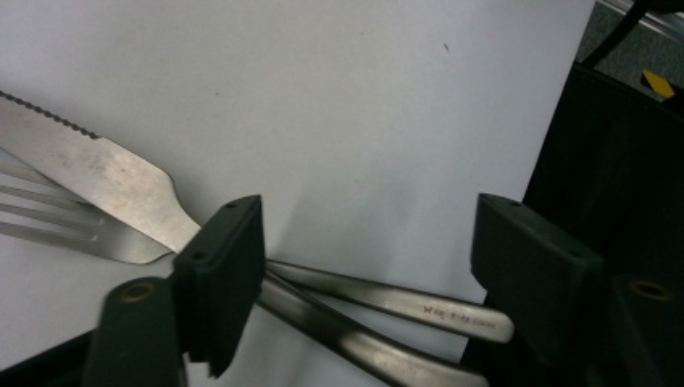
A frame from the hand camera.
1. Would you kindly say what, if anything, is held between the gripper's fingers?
The gripper does not appear to be holding anything between its fingers.
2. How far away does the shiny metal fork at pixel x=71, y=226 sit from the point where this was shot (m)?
about 0.123 m
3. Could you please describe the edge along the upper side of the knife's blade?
Part of the blade's upper edge is serrated, with a row of small teeth.
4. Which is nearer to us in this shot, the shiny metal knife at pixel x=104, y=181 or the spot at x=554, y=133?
the shiny metal knife at pixel x=104, y=181
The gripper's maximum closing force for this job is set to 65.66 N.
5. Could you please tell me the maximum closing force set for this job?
The maximum closing force is set to 65.66 N.
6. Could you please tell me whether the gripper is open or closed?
The gripper is open, with a wide gap between its two fingers.
